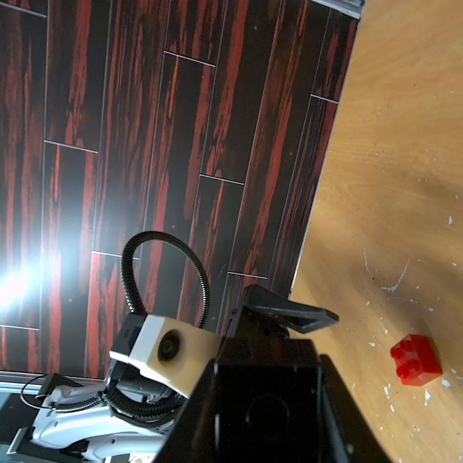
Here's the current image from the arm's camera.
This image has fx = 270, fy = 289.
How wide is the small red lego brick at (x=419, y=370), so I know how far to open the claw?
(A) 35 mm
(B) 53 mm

(A)

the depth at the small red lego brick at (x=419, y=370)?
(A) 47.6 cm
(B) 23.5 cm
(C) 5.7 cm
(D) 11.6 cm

(B)

